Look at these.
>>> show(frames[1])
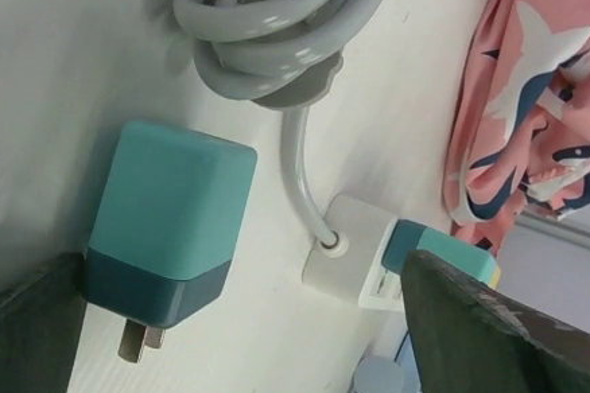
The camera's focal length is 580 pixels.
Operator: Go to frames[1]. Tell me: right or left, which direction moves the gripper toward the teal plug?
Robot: left
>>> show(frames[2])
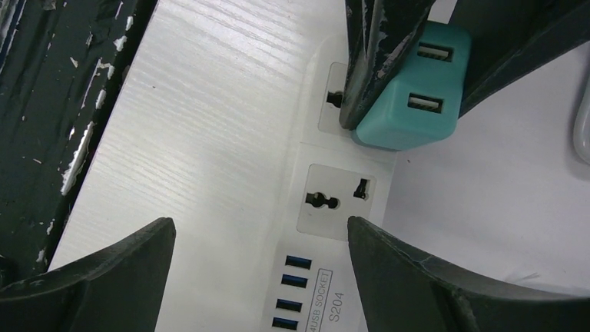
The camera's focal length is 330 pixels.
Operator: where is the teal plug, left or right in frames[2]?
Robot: right
